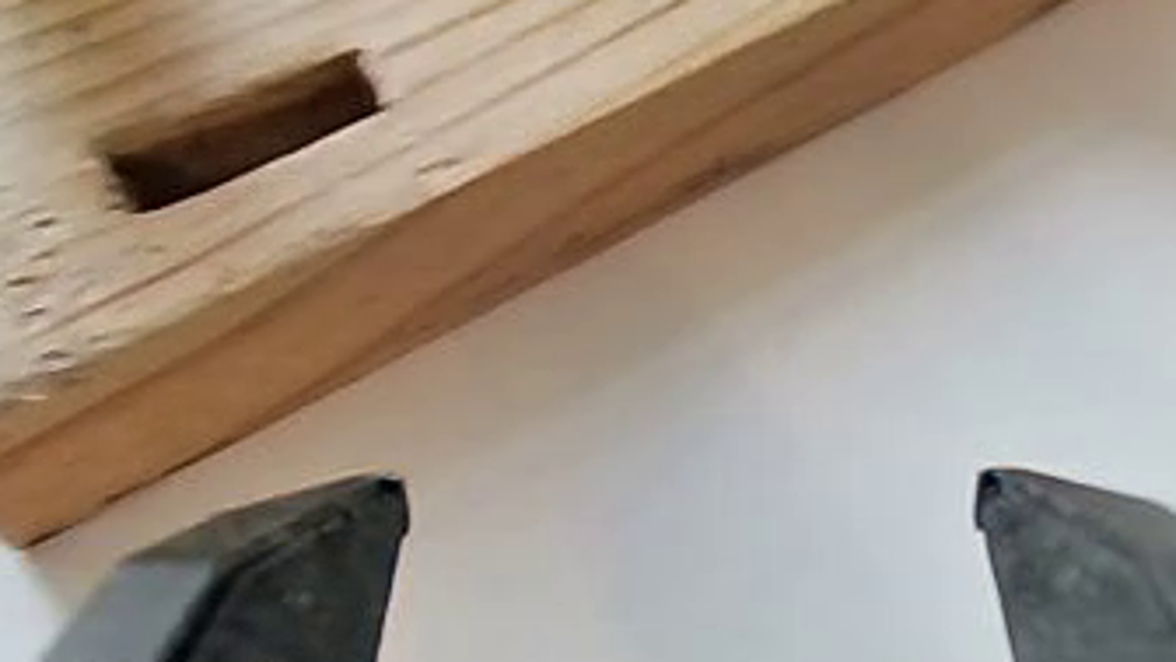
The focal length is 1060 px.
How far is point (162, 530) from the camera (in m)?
0.132
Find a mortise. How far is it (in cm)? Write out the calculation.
Pixel: (162, 166)
Edge pixels: (117, 180), (367, 80)
Size in pixels = √((367 - 117)² + (180 - 80)²) = 269 px
Actual size ≈ 3.3 cm
Distance from the camera = focal length · actual size / size in pixels = 1060 · 3.3 / 269 = 13.0 cm
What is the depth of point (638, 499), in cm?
13.7
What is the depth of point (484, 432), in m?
0.141
